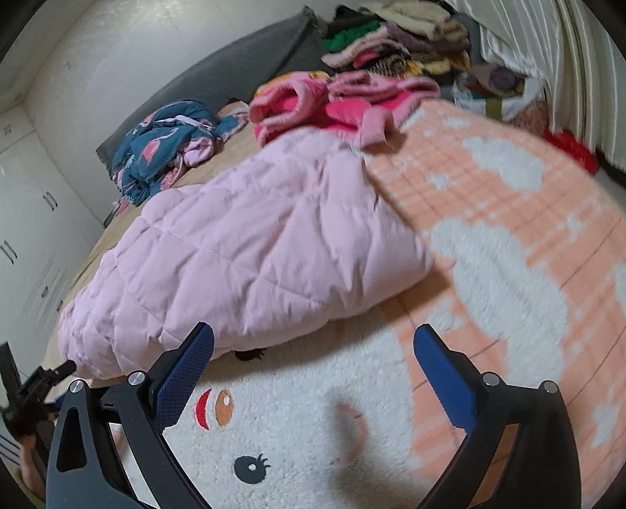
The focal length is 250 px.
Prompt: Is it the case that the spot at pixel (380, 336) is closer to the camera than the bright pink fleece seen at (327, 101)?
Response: yes

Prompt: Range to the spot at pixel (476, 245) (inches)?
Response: I'd estimate 7.5 in.

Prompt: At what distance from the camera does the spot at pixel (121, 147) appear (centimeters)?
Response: About 119.1 cm.

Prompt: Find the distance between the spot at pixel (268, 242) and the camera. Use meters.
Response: It's roughly 0.180 m from the lens.

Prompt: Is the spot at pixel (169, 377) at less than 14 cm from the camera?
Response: yes

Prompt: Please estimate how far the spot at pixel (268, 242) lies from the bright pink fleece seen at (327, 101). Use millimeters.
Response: Looks like 502 mm.

